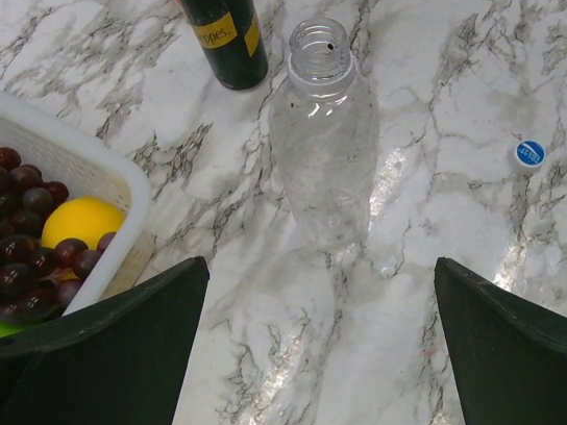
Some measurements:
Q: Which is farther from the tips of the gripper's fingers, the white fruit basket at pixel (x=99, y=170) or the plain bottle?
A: the white fruit basket
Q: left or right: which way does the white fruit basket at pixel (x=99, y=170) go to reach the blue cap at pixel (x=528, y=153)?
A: right
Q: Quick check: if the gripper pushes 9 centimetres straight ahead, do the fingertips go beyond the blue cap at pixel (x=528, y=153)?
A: no
